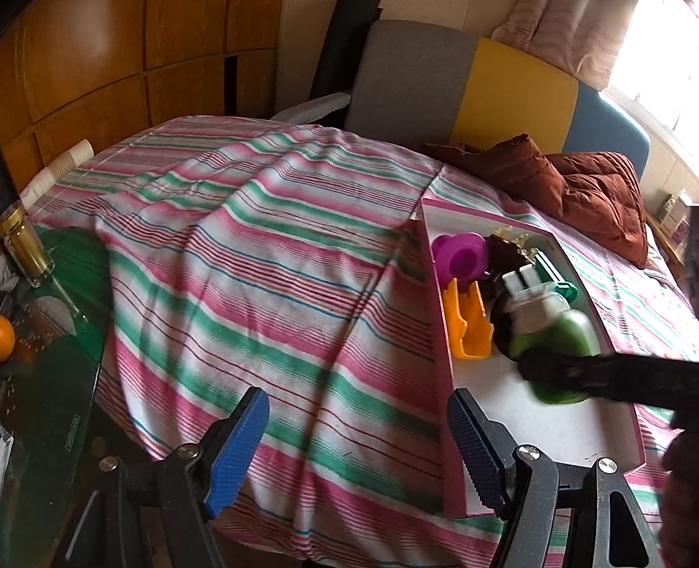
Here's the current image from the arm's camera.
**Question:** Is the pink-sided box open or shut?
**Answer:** The box is open, with its contents visible.

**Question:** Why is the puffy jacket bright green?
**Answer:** It isn't; it's reddish-brown.

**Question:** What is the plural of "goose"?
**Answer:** Geese

**Question:** What distance is there between the striped cloth located at 263,264 and the spot at pixel 233,217, in cm?
**Answer:** I'd say 8.3 centimetres.

**Question:** Find the distance between the striped cloth located at 263,264 and the camera. Report lengths in cm.
**Answer:** The camera is 26.3 centimetres from the striped cloth located at 263,264.

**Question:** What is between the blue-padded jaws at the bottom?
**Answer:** Nothing is held between them; there is only striped fabric beyond.

